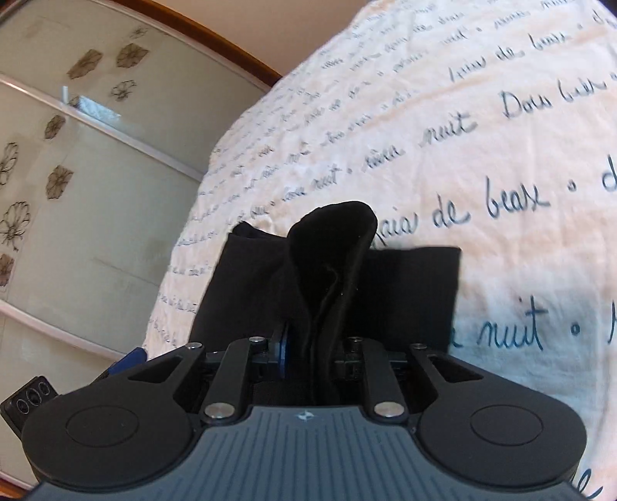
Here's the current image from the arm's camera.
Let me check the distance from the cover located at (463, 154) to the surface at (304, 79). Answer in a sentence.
The segment joining the cover located at (463, 154) and the surface at (304, 79) has a length of 39.9 centimeters.
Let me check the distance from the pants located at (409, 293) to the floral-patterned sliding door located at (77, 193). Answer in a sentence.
The segment joining the pants located at (409, 293) and the floral-patterned sliding door located at (77, 193) has a length of 112.6 centimeters.
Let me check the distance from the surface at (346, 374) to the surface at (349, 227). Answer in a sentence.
The segment joining the surface at (346, 374) and the surface at (349, 227) has a length of 7.1 centimeters.
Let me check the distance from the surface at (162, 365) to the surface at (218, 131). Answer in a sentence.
The segment joining the surface at (162, 365) and the surface at (218, 131) has a length of 135.7 centimeters.
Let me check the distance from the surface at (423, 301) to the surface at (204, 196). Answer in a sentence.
The segment joining the surface at (423, 301) and the surface at (204, 196) has a length of 59.2 centimeters.
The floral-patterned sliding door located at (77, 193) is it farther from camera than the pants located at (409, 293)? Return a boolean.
True
